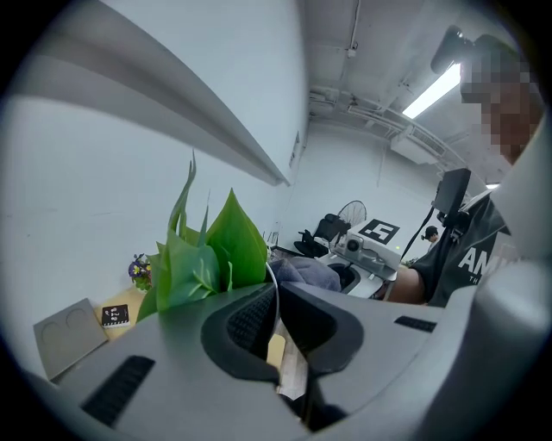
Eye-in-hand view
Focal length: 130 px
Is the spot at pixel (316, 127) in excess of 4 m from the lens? nope
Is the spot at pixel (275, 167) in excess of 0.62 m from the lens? yep
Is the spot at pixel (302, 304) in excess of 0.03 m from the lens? yep
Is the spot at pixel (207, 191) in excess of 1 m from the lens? nope
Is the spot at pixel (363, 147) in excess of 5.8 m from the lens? nope
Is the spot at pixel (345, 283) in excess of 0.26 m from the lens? nope
